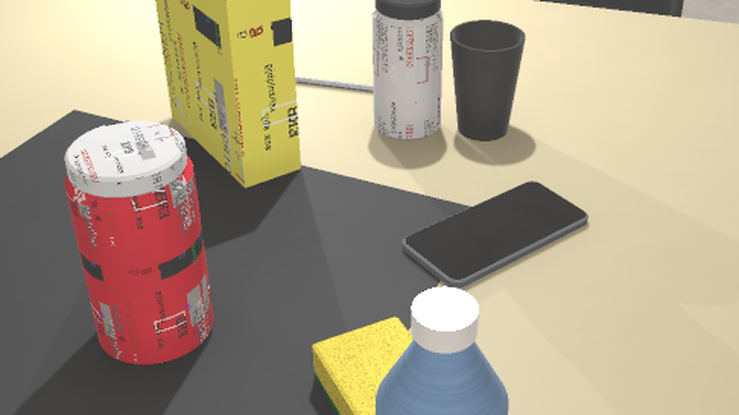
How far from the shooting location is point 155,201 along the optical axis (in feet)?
1.982

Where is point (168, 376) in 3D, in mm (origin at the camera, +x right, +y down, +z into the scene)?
(-134, 113, 669)

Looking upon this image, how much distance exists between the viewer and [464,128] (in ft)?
3.010

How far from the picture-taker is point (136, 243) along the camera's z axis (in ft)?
2.015

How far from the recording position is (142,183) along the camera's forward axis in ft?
1.955

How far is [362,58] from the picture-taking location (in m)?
1.066

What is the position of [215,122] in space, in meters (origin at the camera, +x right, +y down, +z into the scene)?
(-0.135, -0.075, 0.865)

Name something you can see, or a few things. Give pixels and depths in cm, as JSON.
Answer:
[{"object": "box", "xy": [225, 34], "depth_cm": 77.9}, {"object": "jar", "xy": [140, 240], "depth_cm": 61.4}]

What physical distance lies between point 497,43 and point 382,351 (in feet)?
1.275

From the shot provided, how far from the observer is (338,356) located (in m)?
0.635

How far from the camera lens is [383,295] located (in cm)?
73.2

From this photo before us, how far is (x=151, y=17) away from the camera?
1162 mm
